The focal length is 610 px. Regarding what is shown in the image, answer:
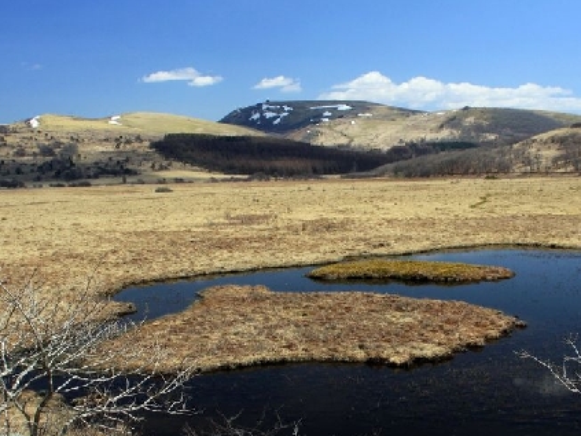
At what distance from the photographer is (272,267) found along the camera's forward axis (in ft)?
126

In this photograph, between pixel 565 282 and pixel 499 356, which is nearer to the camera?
pixel 499 356

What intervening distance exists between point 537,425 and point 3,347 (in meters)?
13.5

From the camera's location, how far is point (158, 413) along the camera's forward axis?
55.2 feet

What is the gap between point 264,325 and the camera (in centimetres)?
2455

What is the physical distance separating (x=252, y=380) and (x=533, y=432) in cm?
870

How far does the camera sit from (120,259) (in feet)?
133

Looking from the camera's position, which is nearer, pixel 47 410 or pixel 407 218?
pixel 47 410

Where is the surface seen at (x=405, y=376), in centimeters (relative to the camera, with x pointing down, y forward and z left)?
(511, 1922, -373)

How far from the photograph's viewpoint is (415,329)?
2338 cm

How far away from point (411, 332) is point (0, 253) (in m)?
31.7

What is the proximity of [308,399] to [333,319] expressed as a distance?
7511 millimetres

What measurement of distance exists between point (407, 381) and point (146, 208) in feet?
196

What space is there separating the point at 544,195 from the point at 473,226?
3001 centimetres

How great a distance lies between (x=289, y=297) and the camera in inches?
1143

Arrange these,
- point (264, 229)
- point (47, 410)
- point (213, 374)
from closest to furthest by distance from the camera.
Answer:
1. point (47, 410)
2. point (213, 374)
3. point (264, 229)

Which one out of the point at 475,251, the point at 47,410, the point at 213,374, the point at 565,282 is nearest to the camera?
the point at 47,410

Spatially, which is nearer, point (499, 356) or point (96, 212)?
point (499, 356)

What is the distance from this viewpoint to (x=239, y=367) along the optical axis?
20.4m

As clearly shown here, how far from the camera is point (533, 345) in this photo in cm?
2151

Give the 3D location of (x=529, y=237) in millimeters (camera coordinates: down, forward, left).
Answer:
(1499, 45724, -18227)

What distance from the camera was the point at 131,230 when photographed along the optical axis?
5424cm

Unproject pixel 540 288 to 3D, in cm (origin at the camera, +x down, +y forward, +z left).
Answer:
(359, 3045, -1279)
